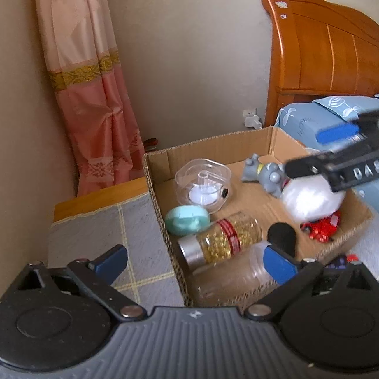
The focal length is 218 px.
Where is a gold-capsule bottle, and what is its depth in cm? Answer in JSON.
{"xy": [221, 239], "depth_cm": 22.4}
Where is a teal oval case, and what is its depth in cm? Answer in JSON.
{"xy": [188, 220], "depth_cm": 26.4}
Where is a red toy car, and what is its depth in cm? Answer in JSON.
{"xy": [322, 228], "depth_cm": 25.1}
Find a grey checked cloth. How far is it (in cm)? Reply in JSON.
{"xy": [96, 233], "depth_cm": 30.1}
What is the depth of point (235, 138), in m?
0.360
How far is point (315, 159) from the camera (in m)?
0.161
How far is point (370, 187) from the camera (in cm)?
52.9
